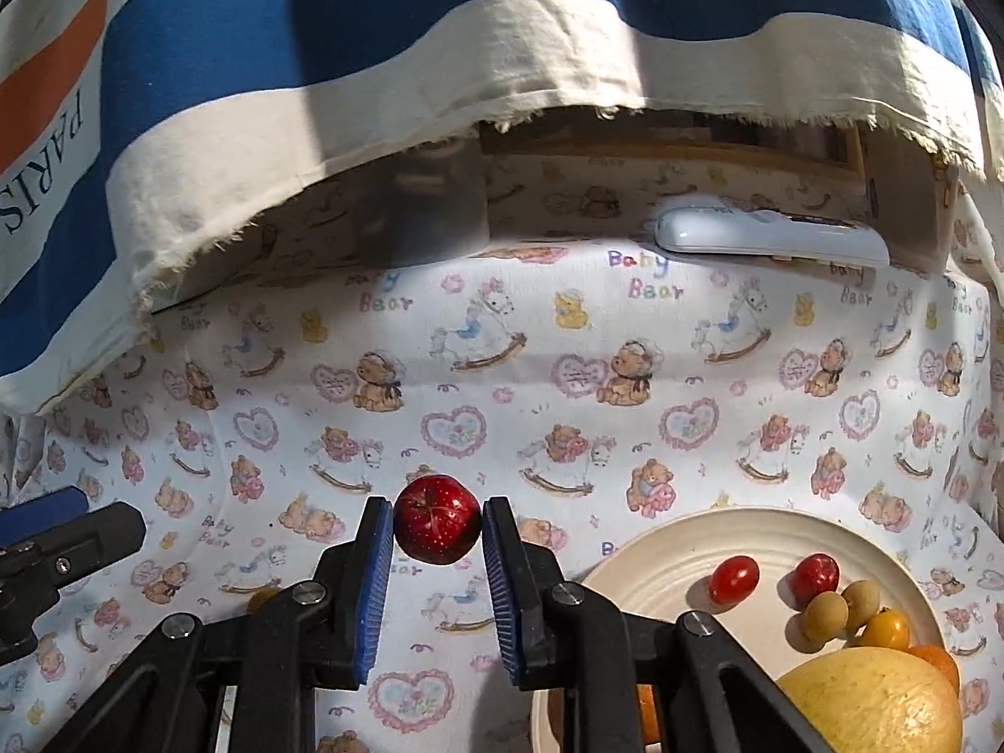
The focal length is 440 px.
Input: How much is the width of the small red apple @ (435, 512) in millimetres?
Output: About 26mm
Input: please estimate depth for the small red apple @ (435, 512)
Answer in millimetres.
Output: About 118mm
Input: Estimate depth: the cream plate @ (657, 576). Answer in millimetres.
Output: About 171mm
